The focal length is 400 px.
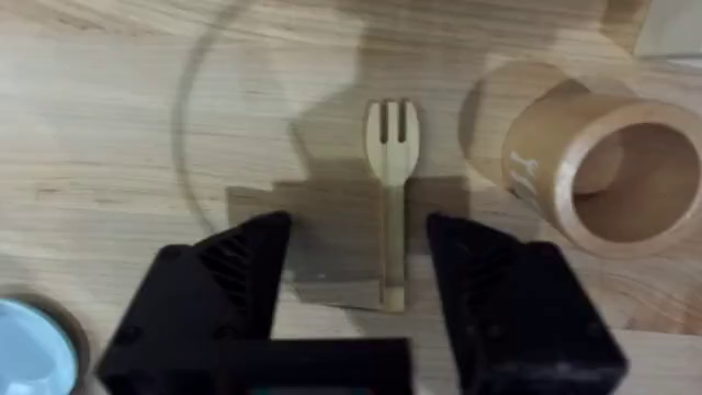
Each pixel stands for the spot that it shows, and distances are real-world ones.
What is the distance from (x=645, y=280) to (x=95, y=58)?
300mm

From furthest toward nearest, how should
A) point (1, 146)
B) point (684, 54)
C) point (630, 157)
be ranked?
point (1, 146)
point (630, 157)
point (684, 54)

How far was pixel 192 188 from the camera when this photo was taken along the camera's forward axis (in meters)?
0.207

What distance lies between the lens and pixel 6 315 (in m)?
0.230

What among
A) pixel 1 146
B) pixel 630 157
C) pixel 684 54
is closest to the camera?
pixel 684 54

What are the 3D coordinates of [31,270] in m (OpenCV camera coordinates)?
(-0.183, 0.044, 0.226)

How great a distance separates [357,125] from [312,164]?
0.030 metres

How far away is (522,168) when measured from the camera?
170mm

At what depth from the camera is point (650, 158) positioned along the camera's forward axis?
6.37 inches

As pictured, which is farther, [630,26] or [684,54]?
[630,26]

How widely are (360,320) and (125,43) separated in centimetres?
18.5

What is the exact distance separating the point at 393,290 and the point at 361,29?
0.133 metres

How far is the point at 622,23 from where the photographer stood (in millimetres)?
177

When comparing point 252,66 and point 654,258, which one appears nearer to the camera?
point 252,66

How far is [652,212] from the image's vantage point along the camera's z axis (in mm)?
156

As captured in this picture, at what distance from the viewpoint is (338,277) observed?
0.721 ft

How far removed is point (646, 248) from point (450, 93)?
0.330ft

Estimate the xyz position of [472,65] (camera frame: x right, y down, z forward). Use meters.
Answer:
(0.054, -0.058, 0.185)

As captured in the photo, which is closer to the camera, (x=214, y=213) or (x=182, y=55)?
(x=182, y=55)

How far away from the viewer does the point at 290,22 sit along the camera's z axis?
182 millimetres

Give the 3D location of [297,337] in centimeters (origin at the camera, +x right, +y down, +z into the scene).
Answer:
(-3.4, 8.4, 23.2)

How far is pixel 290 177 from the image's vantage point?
20.4cm

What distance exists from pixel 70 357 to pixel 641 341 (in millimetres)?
323
